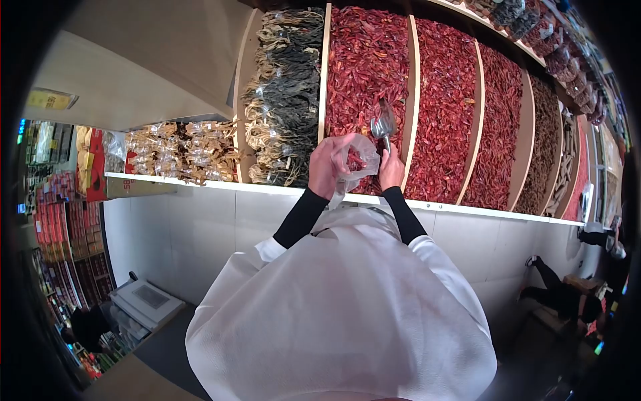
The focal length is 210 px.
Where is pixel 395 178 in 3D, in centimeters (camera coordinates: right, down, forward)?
(18.6, -5.9, 52.5)

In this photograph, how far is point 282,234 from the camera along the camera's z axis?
41.5cm

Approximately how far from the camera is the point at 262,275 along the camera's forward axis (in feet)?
0.986

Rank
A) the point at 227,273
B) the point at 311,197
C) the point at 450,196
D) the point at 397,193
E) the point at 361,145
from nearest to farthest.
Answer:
1. the point at 227,273
2. the point at 311,197
3. the point at 361,145
4. the point at 397,193
5. the point at 450,196

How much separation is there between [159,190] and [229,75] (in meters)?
1.729

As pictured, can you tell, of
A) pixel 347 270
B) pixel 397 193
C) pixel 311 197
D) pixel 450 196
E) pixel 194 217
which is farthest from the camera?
pixel 194 217

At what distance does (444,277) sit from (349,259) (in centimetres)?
19.0

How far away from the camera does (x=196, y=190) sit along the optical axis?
5.200 feet

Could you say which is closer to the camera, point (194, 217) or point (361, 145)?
point (361, 145)

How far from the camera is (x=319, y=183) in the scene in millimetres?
381

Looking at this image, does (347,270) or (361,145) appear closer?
(347,270)

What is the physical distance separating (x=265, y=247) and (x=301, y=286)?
17.9 cm

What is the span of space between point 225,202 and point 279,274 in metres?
1.524

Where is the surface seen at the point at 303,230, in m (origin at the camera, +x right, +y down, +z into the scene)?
(-0.045, 0.063, 0.421)

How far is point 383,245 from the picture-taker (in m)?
0.398

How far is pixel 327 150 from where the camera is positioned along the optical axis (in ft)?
1.313

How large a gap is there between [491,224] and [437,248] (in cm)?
161.7

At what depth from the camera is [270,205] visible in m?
1.583

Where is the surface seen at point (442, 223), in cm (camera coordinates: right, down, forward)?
(97.8, 19.1, 152.2)

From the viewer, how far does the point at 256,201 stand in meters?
1.587

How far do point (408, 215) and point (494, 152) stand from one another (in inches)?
19.36

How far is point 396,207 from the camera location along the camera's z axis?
1.695 feet
